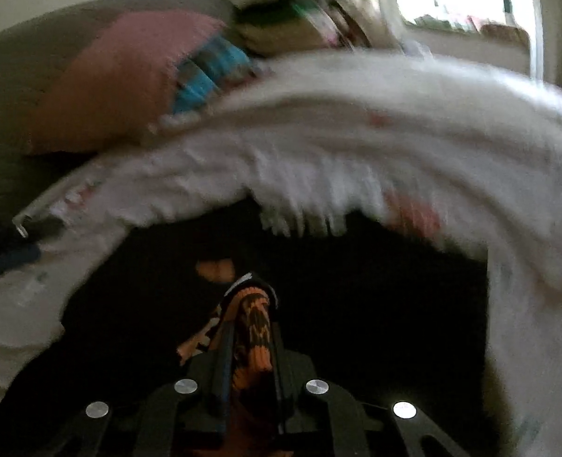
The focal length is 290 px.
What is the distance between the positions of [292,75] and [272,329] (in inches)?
41.57

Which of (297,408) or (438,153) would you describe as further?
(438,153)

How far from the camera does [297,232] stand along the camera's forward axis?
30.0 centimetres

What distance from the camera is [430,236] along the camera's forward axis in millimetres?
277

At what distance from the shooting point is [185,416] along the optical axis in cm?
6.4

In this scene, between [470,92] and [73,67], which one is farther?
[470,92]

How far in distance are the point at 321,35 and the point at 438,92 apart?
1.026 m

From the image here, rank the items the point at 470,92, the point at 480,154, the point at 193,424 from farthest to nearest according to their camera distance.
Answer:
the point at 470,92 → the point at 480,154 → the point at 193,424

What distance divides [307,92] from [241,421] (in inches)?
32.07

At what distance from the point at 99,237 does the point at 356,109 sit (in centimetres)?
52.0

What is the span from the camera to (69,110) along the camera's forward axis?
550 mm

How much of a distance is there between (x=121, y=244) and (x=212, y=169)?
190 mm

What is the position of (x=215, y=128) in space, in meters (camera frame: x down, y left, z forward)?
(-0.217, 0.133, 0.576)

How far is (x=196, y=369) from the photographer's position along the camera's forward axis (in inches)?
3.31

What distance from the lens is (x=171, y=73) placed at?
23.13 inches

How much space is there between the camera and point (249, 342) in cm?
10.3

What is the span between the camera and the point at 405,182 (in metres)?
0.352

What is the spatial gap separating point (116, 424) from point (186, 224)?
0.977 feet

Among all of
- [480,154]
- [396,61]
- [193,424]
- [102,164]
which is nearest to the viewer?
[193,424]

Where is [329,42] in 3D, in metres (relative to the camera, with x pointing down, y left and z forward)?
(-1.116, -0.316, 1.441)

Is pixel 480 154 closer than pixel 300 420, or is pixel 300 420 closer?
pixel 300 420

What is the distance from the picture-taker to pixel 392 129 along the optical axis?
0.457 meters

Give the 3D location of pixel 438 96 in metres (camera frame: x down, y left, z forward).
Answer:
(-0.370, -0.439, 0.646)
